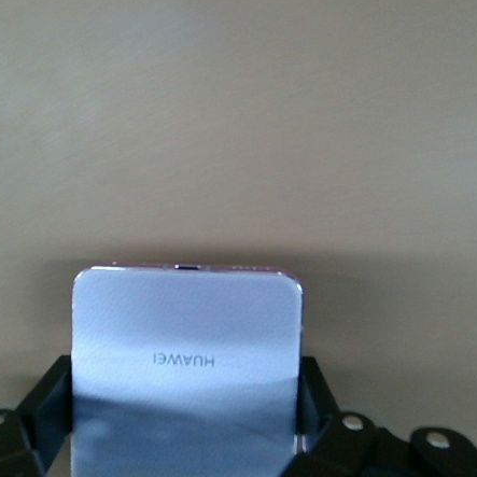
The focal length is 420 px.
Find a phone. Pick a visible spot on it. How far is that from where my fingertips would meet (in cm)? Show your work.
Where the fingertips would meet: at (190, 371), depth: about 16.4 cm
Phone: at (187, 350), depth: about 13.2 cm
Ahead = object depth - fingertip depth = 13.2 - 16.4 = -3.2 cm
Right of the fingertips: about 0.1 cm
Down from the fingertips: about -1.8 cm
Total distance = sqrt(ahead^2 + right^2 + down^2) = sqrt((-3.2)^2 + 0.1^2 + (-1.8)^2) = 3.7 cm
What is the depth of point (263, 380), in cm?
13.3
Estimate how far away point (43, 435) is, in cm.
12.0
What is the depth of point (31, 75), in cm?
15.6
